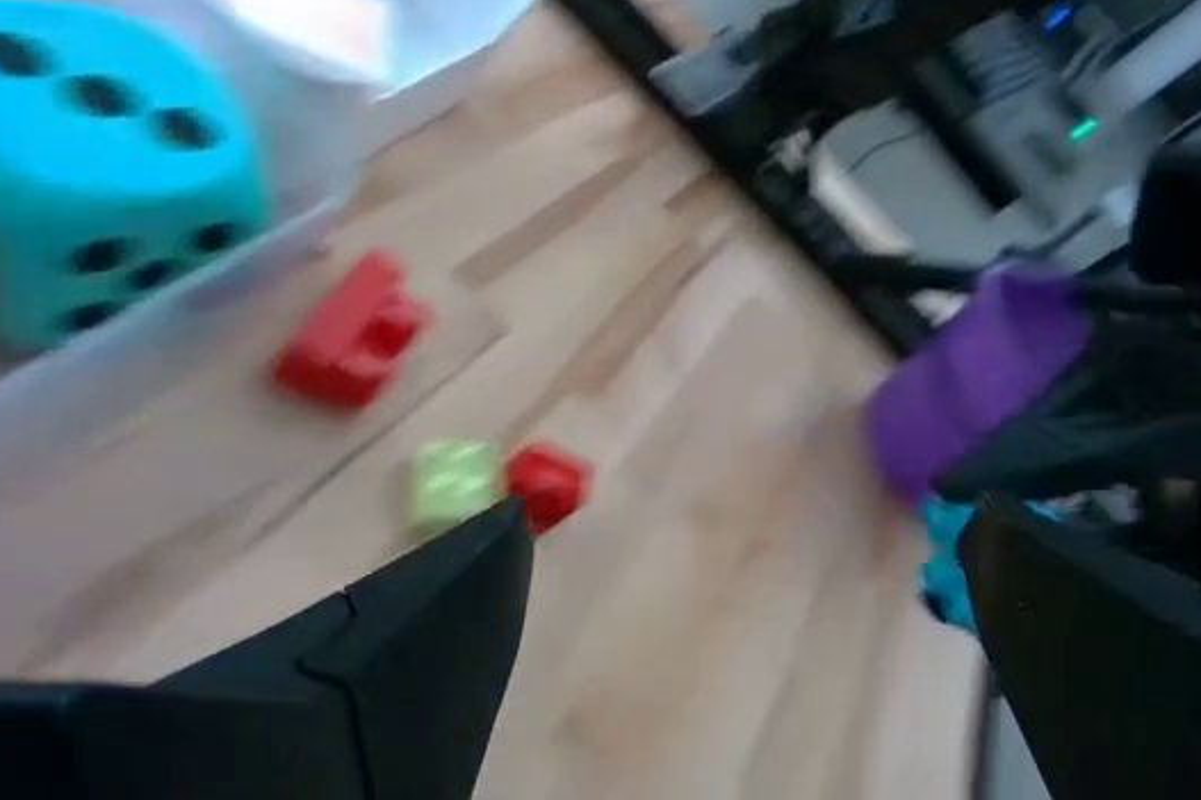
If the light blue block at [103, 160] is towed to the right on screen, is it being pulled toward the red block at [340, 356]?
yes
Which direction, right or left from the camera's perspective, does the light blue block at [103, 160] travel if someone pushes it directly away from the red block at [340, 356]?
left
